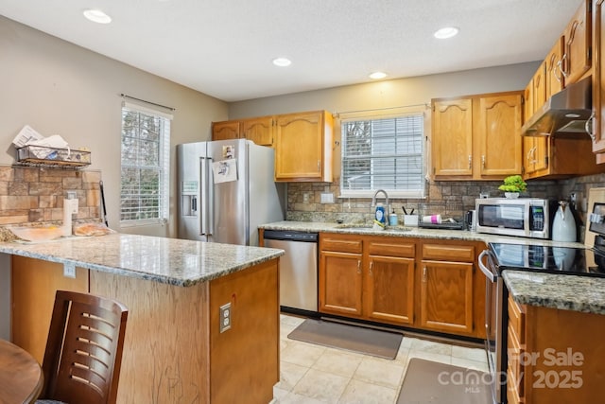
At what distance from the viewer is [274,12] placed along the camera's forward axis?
7.55 ft

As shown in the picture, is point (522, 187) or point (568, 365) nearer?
point (568, 365)

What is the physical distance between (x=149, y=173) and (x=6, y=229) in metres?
1.36

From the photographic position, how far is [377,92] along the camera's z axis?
146 inches

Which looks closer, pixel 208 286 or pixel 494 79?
pixel 208 286

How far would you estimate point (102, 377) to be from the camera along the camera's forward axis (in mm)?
1156

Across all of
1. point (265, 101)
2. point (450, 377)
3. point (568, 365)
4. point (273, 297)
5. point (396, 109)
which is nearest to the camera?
point (568, 365)

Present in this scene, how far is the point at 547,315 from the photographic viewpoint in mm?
1188

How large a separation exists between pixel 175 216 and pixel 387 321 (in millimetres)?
2509

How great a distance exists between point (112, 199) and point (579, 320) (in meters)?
3.38

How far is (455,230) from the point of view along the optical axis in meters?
3.14

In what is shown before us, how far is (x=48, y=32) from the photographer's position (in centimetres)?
259

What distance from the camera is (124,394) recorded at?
178 centimetres

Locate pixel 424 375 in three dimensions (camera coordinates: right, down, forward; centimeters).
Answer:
(86, 121, 234)

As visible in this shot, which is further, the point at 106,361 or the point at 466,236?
the point at 466,236

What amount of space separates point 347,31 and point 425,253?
193cm

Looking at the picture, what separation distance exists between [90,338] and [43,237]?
157 centimetres

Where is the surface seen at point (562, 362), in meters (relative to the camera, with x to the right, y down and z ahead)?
(0.91, 0.56, 1.16)

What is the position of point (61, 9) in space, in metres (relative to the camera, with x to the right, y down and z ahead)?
(-1.64, -1.31, 2.27)

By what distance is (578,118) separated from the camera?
1810mm

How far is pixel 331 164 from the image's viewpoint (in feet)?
12.7

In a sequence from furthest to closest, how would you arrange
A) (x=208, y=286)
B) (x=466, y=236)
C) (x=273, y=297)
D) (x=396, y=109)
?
(x=396, y=109)
(x=466, y=236)
(x=273, y=297)
(x=208, y=286)

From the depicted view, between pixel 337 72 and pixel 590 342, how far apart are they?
9.76ft
